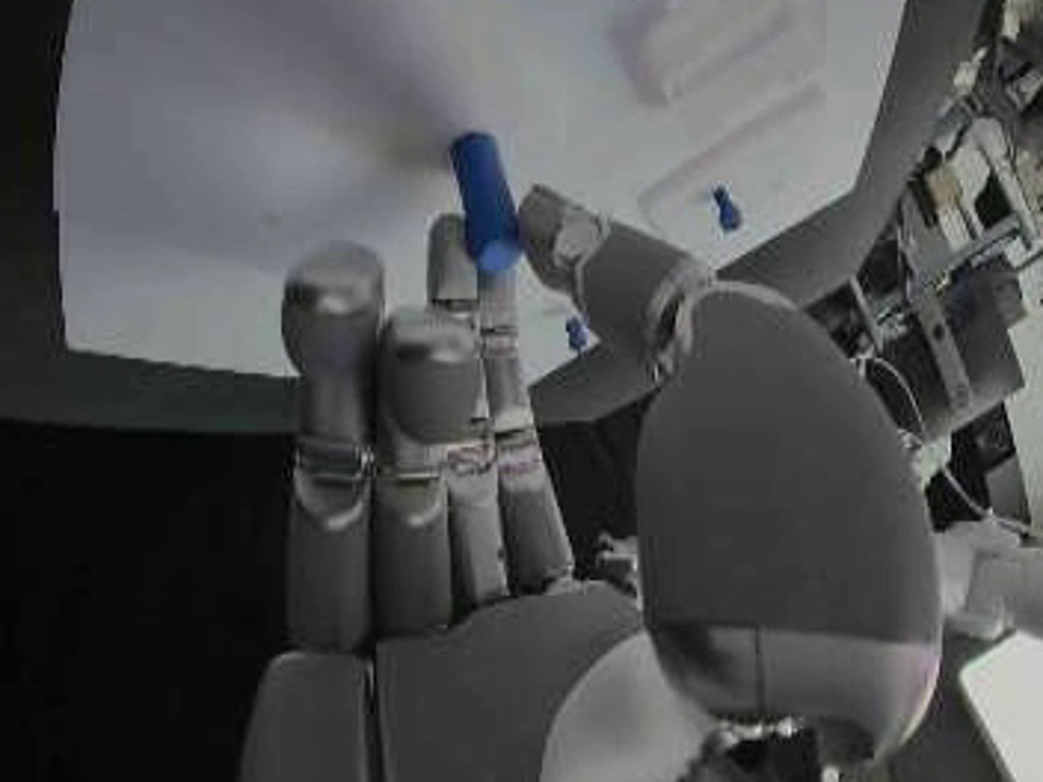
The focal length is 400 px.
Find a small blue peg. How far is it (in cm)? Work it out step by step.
Location: (484, 199)
Endpoints: (475, 135), (499, 272)
Apparent size = √((499 − 475)² + (272 − 135)²) = 139 px
Physical size ≈ 4.1 cm
Distance from the camera = focal length × physical size / apparent size = 400 × 4.1 / 139 = 11.8 cm
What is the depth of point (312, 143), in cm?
10.7
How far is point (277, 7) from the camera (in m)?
0.069
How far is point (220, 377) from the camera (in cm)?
19.6
